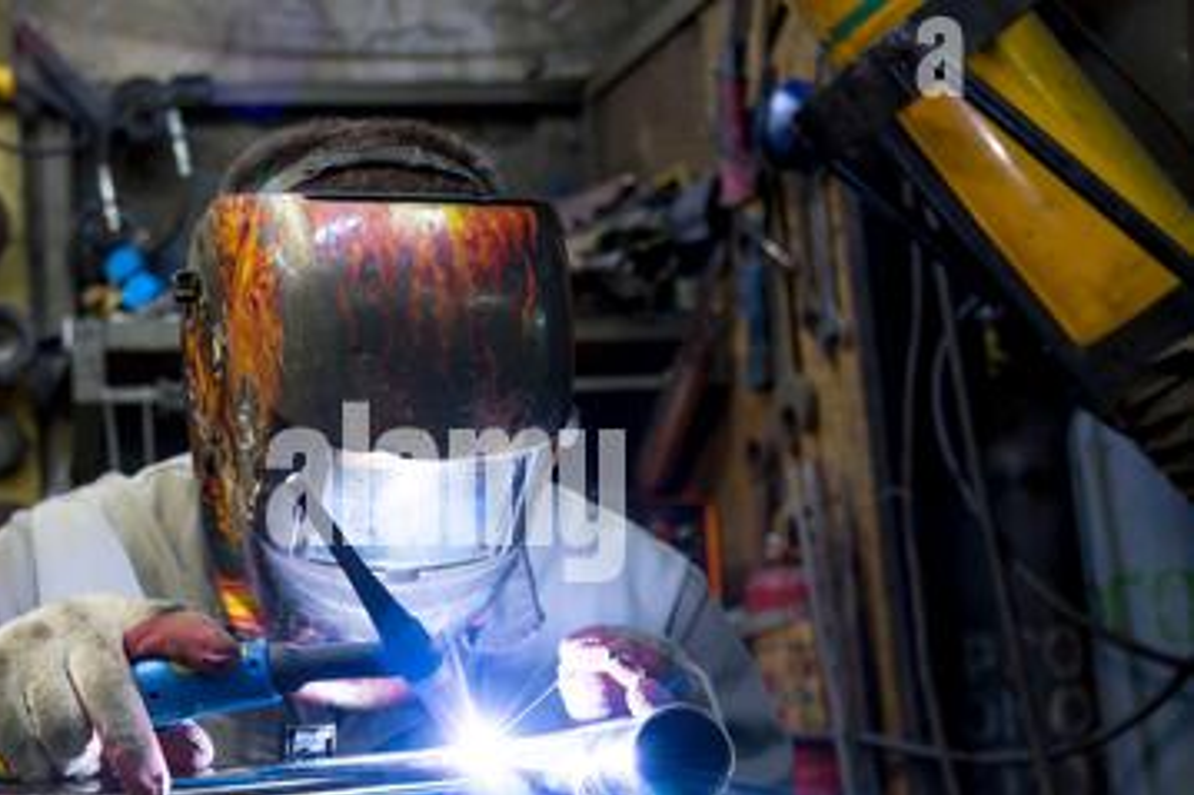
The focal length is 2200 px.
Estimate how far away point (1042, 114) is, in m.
1.710
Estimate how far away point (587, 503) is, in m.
1.745
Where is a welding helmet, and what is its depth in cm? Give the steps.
Pixel: (374, 384)
Edges: (267, 627), (457, 201)
Apparent span = √((457 - 267)² + (627 - 201)²) = 466 px
True span ≈ 31.4 cm
Depth = focal length × true span / apparent span = 2200 × 31.4 / 466 = 148.2 cm
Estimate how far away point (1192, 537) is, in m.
2.066
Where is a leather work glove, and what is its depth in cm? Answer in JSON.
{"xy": [78, 693], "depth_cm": 136.6}
